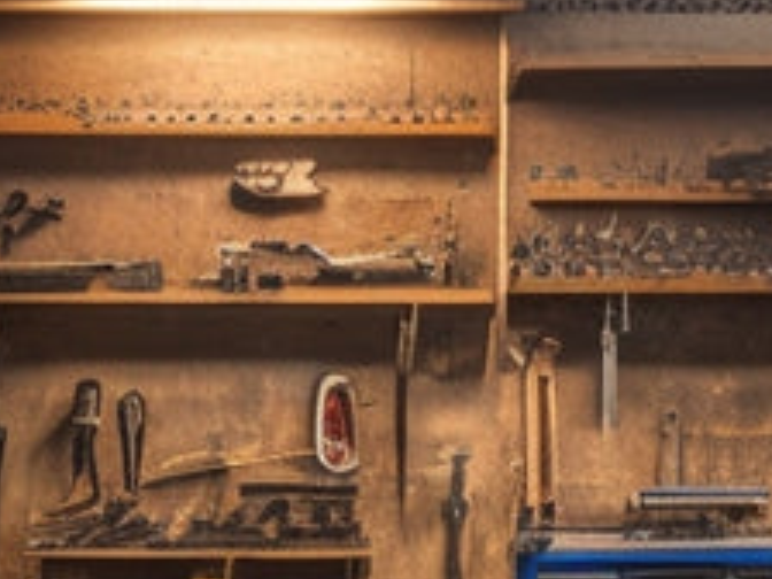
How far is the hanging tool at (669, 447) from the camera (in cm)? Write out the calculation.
Edges: (672, 407), (669, 487)
Actual size parallel to the image plane ≈ 21.8 cm
Size in pixels = √((672 − 669)² + (487 − 407)²) = 80 px
Focal length ≈ 2350 px
Distance from the camera = focal length × actual size ÷ size in pixels = 2350 × 21.8 ÷ 80 = 640.4 cm
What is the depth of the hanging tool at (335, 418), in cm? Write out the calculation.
Edges: (333, 372), (336, 475)
Actual size parallel to the image plane ≈ 28.2 cm
Size in pixels = √((336 − 333)² + (475 − 372)²) = 103 px
Distance from the camera = focal length × actual size ÷ size in pixels = 2350 × 28.2 ÷ 103 = 643.4 cm
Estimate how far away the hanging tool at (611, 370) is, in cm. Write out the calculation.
Edges: (622, 291), (606, 433)
Actual size parallel to the image plane ≈ 38.6 cm
Size in pixels = √((622 − 606)² + (433 − 291)²) = 143 px
Distance from the camera = focal length × actual size ÷ size in pixels = 2350 × 38.6 ÷ 143 = 634.3 cm
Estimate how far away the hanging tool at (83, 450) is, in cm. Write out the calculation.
Edges: (84, 377), (82, 505)
Actual size parallel to the image plane ≈ 35.0 cm
Size in pixels = √((84 − 82)² + (505 − 377)²) = 128 px
Distance from the camera = focal length × actual size ÷ size in pixels = 2350 × 35.0 ÷ 128 = 642.6 cm
